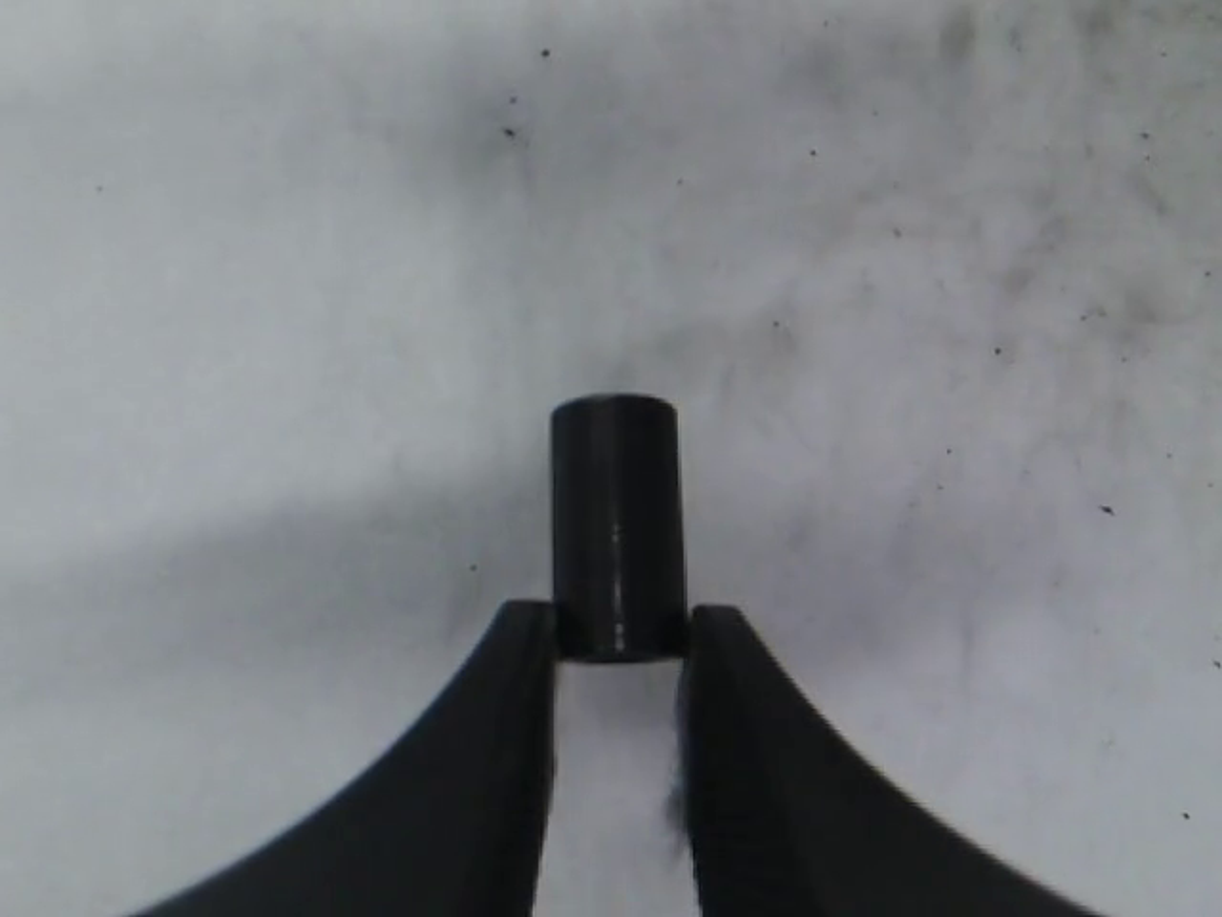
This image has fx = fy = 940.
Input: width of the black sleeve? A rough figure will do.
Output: 17 millimeters.
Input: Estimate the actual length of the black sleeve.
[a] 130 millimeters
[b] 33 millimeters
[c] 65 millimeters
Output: b
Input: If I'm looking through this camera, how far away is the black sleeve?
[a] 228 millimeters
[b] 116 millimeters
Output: b
